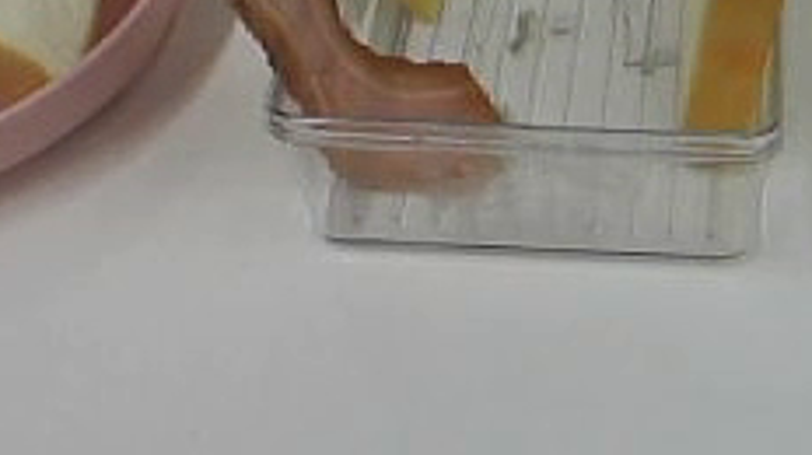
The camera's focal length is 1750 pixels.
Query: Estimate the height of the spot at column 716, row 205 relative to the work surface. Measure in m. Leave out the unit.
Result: 0.019
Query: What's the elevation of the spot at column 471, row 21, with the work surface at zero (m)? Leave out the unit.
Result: 0.000
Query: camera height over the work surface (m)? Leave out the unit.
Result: 0.349
